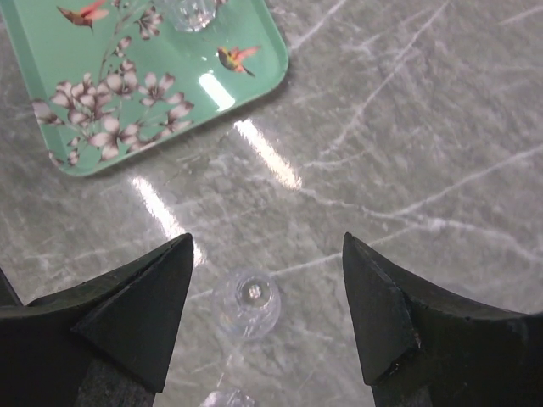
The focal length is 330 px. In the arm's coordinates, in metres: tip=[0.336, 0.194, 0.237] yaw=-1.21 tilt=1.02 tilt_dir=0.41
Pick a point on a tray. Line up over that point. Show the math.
Tray: pixel (123, 84)
Going straight down, the gripper lands at: (292, 248)
Error right in the picture ≈ -0.208 m
Error up in the picture ≈ 0.200 m
Picture right, in the arm's axes = (cos(yaw), sin(yaw)) = (cos(-1.21), sin(-1.21)) = (0.353, -0.936)
Picture up, in the arm's axes = (-sin(yaw), cos(yaw)) = (0.936, 0.353)
Move = error right * picture right + error up * picture up = -0.208 * (0.353, -0.936) + 0.200 * (0.936, 0.353) = (0.114, 0.265) m
New position = tip + move = (0.336, 0.194) + (0.114, 0.265) = (0.450, 0.459) m
Length of the move = sqrt(0.114^2 + 0.265^2) = 0.288 m
Lined up before moving (within 0.02 m)? 0.288 >= 0.02, so no
